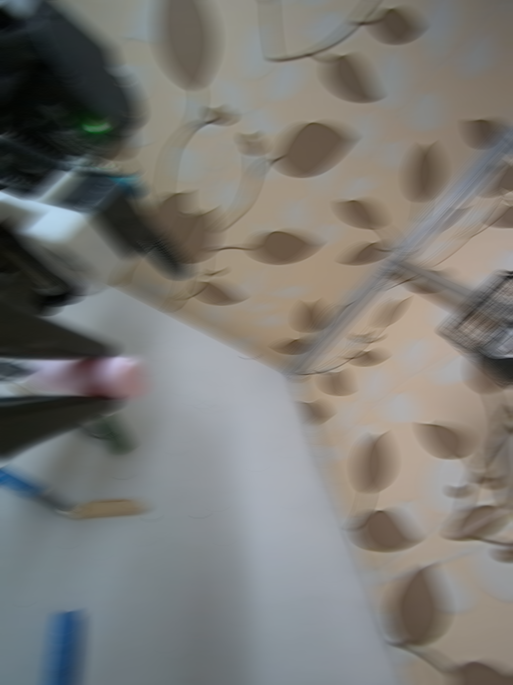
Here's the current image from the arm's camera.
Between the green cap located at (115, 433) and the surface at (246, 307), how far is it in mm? 556
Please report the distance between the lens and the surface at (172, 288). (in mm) 811
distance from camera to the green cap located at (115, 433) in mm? 359
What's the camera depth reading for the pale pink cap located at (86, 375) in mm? 86
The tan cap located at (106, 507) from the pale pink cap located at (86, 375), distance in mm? 271
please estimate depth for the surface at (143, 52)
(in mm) 611
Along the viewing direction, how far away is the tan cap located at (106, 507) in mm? 282
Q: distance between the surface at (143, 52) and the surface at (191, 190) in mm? 222
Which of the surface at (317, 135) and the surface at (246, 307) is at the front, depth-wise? surface at (317, 135)
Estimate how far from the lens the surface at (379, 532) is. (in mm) 455
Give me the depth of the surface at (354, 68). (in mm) 643
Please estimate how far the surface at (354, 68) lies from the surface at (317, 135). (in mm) 120
